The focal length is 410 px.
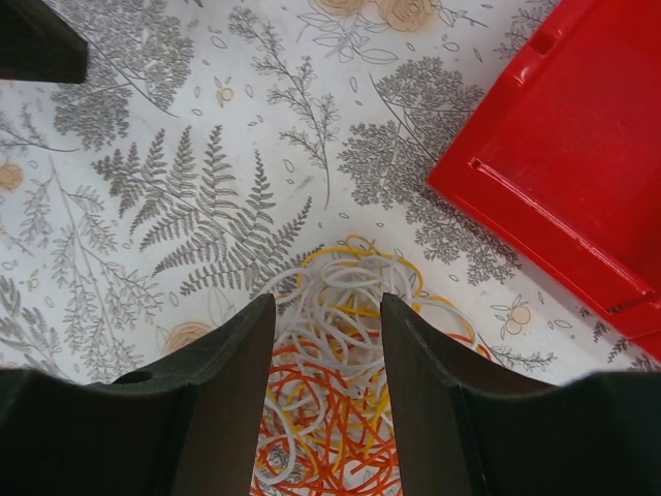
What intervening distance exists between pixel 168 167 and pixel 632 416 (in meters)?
0.259

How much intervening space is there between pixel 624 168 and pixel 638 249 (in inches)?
1.66

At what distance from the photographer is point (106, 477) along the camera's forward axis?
0.152 feet

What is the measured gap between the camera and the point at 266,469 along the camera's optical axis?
0.800ft

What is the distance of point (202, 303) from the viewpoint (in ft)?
0.815

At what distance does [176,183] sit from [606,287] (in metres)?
0.236

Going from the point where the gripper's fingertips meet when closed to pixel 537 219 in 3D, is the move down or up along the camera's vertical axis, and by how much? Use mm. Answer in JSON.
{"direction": "up", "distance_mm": 34}

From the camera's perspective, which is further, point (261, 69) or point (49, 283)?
point (49, 283)

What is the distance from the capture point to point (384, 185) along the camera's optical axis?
230 mm

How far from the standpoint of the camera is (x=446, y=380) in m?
0.073

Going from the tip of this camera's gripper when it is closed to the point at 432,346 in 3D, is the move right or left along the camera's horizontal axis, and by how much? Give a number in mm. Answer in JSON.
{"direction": "right", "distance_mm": 25}

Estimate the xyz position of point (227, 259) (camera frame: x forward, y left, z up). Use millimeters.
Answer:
(245, 62, -4)

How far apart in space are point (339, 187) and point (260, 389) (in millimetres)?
140

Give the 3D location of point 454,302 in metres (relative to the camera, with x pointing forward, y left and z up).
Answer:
(0.225, -0.069, -0.028)

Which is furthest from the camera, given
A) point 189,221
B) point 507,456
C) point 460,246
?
point 189,221

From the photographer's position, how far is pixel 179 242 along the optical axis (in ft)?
0.820

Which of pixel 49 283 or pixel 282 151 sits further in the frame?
pixel 49 283

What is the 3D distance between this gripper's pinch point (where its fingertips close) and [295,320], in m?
0.095

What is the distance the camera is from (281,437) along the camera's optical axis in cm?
24.0

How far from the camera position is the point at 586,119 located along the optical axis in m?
0.209

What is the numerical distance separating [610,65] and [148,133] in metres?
0.263

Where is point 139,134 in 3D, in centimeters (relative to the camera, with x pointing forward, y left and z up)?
(25.3, 12.0, 7.4)

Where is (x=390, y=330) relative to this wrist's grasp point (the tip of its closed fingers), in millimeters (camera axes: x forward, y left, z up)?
(-21, -20, -5)

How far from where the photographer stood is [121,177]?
255mm

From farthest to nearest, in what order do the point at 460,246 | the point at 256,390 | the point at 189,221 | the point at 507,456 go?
1. the point at 189,221
2. the point at 460,246
3. the point at 256,390
4. the point at 507,456

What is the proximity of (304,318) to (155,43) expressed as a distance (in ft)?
0.634

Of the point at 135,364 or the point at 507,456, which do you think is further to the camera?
the point at 135,364
